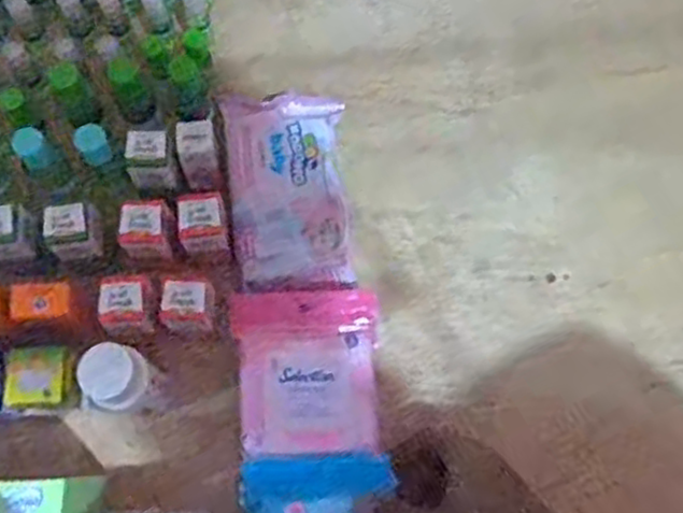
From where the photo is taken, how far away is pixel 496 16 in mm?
683

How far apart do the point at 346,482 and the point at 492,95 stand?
0.353m

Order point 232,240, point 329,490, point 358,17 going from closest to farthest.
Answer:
point 329,490
point 232,240
point 358,17

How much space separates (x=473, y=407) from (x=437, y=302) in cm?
8.3

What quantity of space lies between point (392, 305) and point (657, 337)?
209 millimetres

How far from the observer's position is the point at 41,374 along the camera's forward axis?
1.585 feet

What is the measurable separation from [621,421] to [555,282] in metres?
0.113

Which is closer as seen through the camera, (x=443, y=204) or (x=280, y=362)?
(x=280, y=362)

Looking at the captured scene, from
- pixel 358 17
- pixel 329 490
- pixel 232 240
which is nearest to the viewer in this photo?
pixel 329 490

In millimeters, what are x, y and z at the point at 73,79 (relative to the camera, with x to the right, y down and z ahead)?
(-218, -144, 583)

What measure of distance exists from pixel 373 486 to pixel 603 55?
1.473 feet

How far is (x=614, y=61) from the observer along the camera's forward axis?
0.708m

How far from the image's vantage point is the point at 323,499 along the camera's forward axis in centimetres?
51.4

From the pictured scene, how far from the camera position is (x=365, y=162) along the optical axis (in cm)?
63.7

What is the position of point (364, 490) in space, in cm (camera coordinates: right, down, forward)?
(1.3, 15.4, 51.6)

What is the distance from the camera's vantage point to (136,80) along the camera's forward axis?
23.45 inches

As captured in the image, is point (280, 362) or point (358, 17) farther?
point (358, 17)

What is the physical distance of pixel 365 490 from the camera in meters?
0.517

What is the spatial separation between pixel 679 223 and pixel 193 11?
0.471 m

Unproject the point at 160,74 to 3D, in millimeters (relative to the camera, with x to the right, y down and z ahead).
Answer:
(-151, -151, 602)

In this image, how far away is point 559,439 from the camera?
0.583 m

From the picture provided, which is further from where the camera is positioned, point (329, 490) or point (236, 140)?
point (236, 140)

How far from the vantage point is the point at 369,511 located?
0.514 metres
